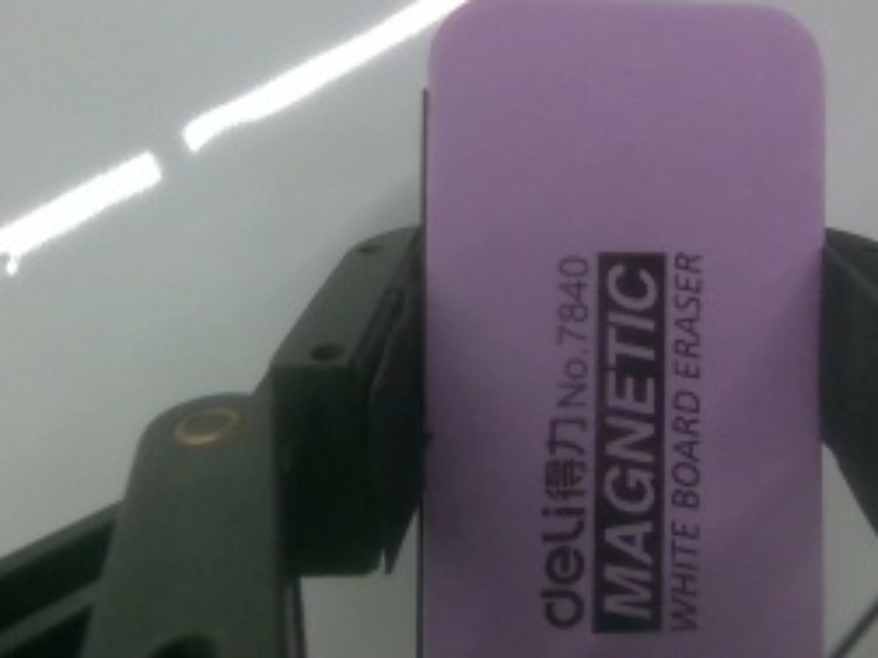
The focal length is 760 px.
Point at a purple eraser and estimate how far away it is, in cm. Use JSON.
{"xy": [627, 159], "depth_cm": 8.3}
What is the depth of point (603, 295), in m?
0.08
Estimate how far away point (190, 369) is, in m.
0.13
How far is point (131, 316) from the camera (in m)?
0.13
